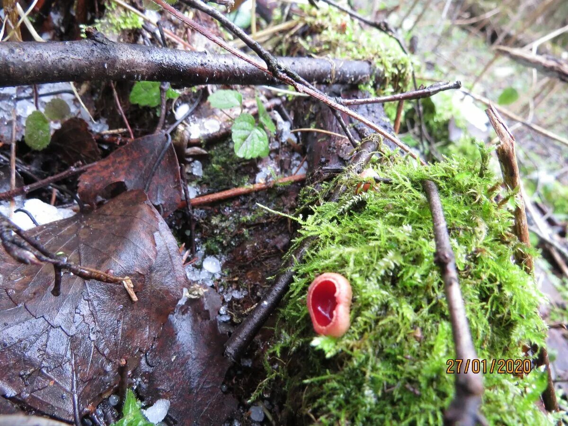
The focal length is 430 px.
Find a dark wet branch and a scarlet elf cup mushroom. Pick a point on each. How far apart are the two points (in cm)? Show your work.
Dark wet branch: pixel (288, 269), depth: about 15.5 cm
Scarlet elf cup mushroom: pixel (330, 304), depth: about 13.9 cm
Gap across the image: about 1.6 cm
Depth gap = 15.5 - 13.9 = 1.6 cm
Total distance = sqrt(gap across the image^2 + depth gap^2) = sqrt(1.6^2 + 1.6^2) = 2.3 cm
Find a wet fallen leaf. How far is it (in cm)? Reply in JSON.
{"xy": [136, 173], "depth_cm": 19.2}
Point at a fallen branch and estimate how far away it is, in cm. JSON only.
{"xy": [519, 227], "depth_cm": 16.4}
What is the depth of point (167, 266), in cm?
16.5
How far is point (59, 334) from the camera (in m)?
0.146
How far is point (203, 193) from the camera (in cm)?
21.2
